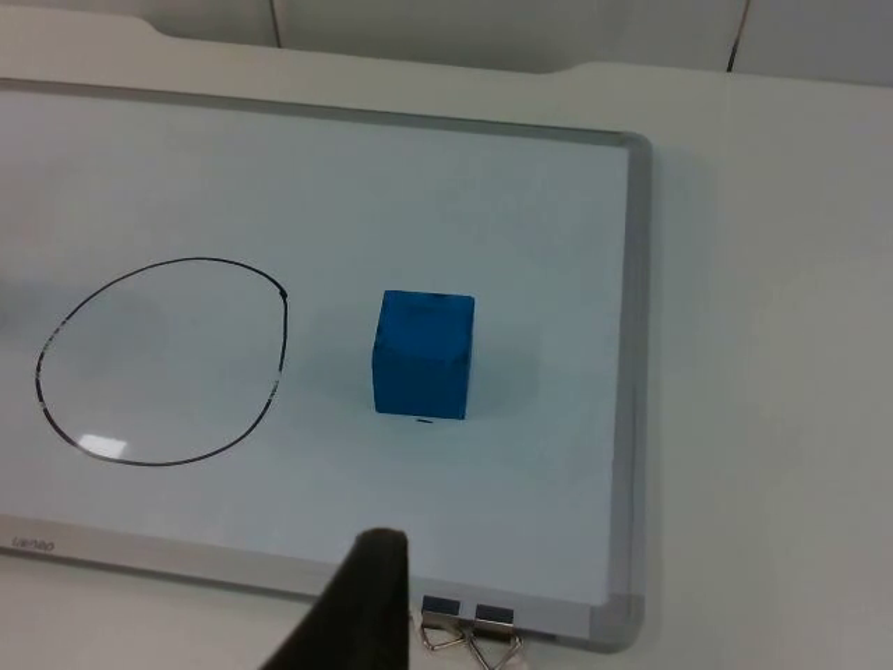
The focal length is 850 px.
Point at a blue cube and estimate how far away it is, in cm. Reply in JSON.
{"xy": [423, 335], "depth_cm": 43.8}
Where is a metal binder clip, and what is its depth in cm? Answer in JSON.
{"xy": [438, 610], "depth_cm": 38.8}
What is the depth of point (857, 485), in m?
0.444
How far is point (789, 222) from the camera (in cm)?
57.6
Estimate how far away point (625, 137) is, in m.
0.631
